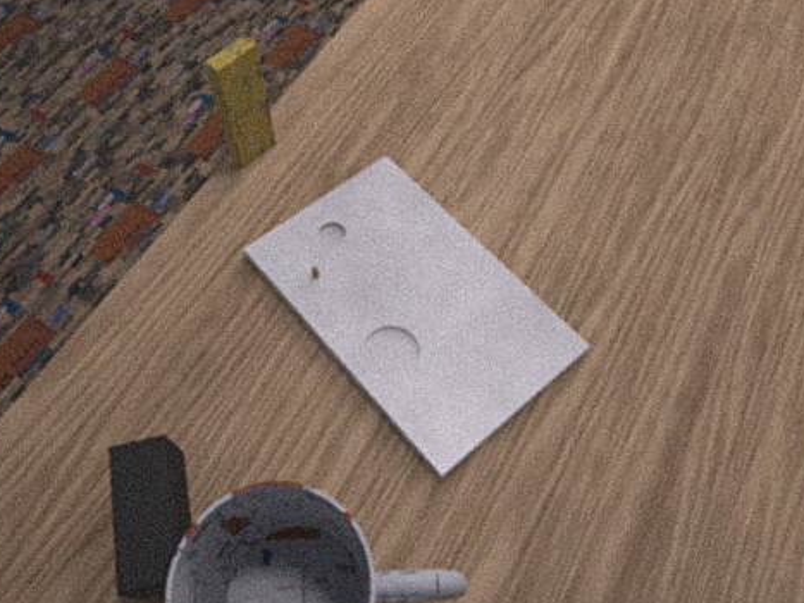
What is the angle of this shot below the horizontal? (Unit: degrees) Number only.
62
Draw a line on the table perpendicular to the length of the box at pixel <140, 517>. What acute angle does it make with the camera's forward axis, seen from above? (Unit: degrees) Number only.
75
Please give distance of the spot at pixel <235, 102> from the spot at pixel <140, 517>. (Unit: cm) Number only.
24
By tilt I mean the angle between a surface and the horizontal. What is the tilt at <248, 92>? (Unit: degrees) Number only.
90
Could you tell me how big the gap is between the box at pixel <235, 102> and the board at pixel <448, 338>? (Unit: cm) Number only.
6
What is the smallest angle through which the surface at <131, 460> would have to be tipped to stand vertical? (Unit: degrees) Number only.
90
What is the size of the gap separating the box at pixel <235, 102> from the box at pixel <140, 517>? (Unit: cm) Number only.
19
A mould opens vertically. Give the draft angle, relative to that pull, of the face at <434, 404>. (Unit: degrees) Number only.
90
